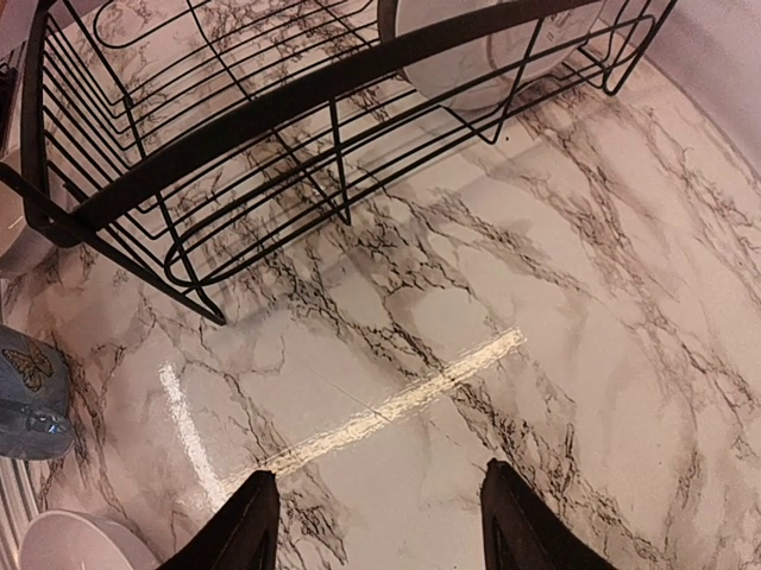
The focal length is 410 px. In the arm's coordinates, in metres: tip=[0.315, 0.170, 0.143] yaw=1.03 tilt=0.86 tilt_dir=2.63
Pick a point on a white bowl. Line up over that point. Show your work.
White bowl: at (62, 539)
Going straight down, the gripper lands at: (383, 463)
Error right in the picture: about -0.203 m
Error up in the picture: about -0.073 m
Picture right, in the arm's axes = (cos(yaw), sin(yaw)) = (cos(1.03), sin(1.03)) = (0.515, 0.857)
Picture up, in the arm's axes = (-sin(yaw), cos(yaw)) = (-0.857, 0.515)
Move = error right * picture right + error up * picture up = -0.203 * (0.515, 0.857) + (-0.073) * (-0.857, 0.515) = (-0.042, -0.212) m
New position = tip + move = (0.315, 0.170) + (-0.042, -0.212) = (0.273, -0.042) m
Length of the move = sqrt((-0.042)^2 + (-0.212)^2) = 0.216 m
Lined up to begin with (within 0.02 m)? 0.216 >= 0.02, so no
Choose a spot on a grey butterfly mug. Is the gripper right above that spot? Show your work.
Grey butterfly mug: at (32, 403)
Going straight down, the gripper lands at: (383, 463)
Error right in the picture: about -0.227 m
Error up in the picture: about 0.014 m
Picture right, in the arm's axes = (cos(yaw), sin(yaw)) = (cos(1.03), sin(1.03)) = (0.515, 0.857)
Picture up, in the arm's axes = (-sin(yaw), cos(yaw)) = (-0.857, 0.515)
Move = error right * picture right + error up * picture up = -0.227 * (0.515, 0.857) + 0.014 * (-0.857, 0.515) = (-0.129, -0.187) m
New position = tip + move = (0.315, 0.170) + (-0.129, -0.187) = (0.186, -0.017) m
Length of the move = sqrt((-0.129)^2 + (-0.187)^2) = 0.227 m
Lined up (within 0.02 m)? 0.227 >= 0.02, so no
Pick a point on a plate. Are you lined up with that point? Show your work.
Plate: at (434, 76)
Going straight down, the gripper lands at: (383, 463)
Error right in the picture: about 0.037 m
Error up in the picture: about 0.223 m
Picture right, in the arm's axes = (cos(yaw), sin(yaw)) = (cos(1.03), sin(1.03)) = (0.515, 0.857)
Picture up, in the arm's axes = (-sin(yaw), cos(yaw)) = (-0.857, 0.515)
Move = error right * picture right + error up * picture up = 0.037 * (0.515, 0.857) + 0.223 * (-0.857, 0.515) = (-0.172, 0.147) m
New position = tip + move = (0.315, 0.170) + (-0.172, 0.147) = (0.143, 0.317) m
Length of the move = sqrt((-0.172)^2 + 0.147^2) = 0.226 m
Lined up (within 0.02 m)? 0.226 >= 0.02, so no
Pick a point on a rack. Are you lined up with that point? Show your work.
Rack: at (207, 135)
Going straight down, the gripper lands at: (383, 463)
Error right in the picture: about -0.053 m
Error up in the picture: about 0.098 m
Picture right, in the arm's axes = (cos(yaw), sin(yaw)) = (cos(1.03), sin(1.03)) = (0.515, 0.857)
Picture up, in the arm's axes = (-sin(yaw), cos(yaw)) = (-0.857, 0.515)
Move = error right * picture right + error up * picture up = -0.053 * (0.515, 0.857) + 0.098 * (-0.857, 0.515) = (-0.111, 0.005) m
New position = tip + move = (0.315, 0.170) + (-0.111, 0.005) = (0.204, 0.175) m
Length of the move = sqrt((-0.111)^2 + 0.005^2) = 0.111 m
Lined up (within 0.02 m)? 0.111 >= 0.02, so no
